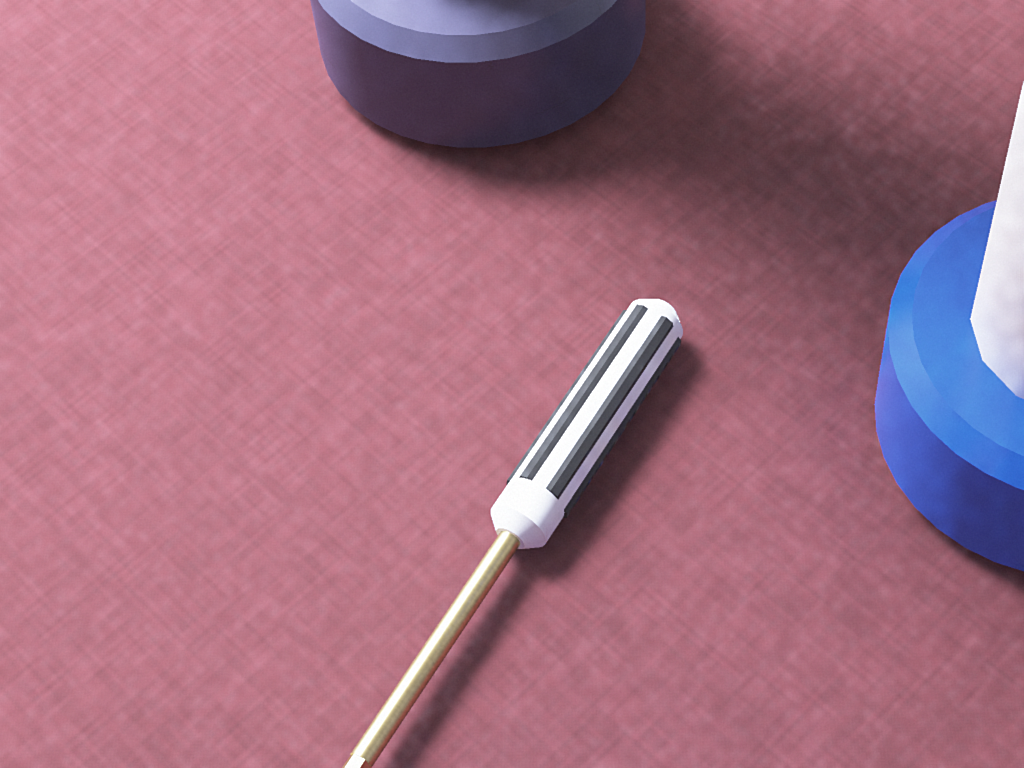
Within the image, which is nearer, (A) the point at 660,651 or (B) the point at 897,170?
(A) the point at 660,651

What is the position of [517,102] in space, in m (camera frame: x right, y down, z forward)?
(0.001, -0.061, 0.423)

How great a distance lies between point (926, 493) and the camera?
369 mm

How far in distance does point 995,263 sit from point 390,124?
15.2cm

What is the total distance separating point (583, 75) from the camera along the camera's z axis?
0.43m

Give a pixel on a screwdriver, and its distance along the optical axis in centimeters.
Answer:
(546, 484), 37.4 centimeters

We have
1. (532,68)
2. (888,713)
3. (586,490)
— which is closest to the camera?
(888,713)

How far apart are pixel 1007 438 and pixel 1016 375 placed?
0.45 inches

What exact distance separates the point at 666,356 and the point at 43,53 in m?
0.17

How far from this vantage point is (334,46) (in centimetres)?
43.1

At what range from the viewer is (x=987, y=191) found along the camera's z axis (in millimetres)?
423

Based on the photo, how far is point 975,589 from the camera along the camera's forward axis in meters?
0.37

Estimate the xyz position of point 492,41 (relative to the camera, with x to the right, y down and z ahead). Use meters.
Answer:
(-0.004, -0.072, 0.411)

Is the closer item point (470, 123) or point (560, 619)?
point (560, 619)

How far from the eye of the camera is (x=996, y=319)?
0.34 metres

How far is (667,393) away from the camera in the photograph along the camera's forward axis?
0.40 meters

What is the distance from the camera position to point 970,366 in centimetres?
35.6

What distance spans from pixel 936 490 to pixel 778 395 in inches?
1.75
